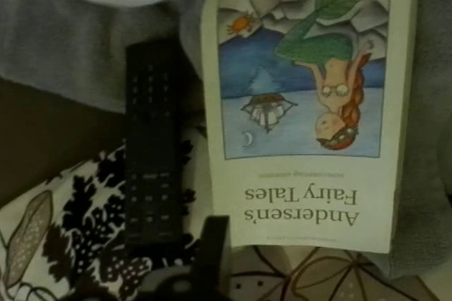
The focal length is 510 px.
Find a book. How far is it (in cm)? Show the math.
Pixel: (307, 21)
Edges: (204, 92), (407, 102)
Size in pixels = sqrt((407 - 204)^2 + (102 - 92)^2) = 203 px
Physical size: about 12.3 cm
Depth = focal length * physical size / size in pixels = 510 * 12.3 / 203 = 30.9 cm
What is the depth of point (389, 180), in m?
0.328
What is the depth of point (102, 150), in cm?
47.5
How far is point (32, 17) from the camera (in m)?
0.411
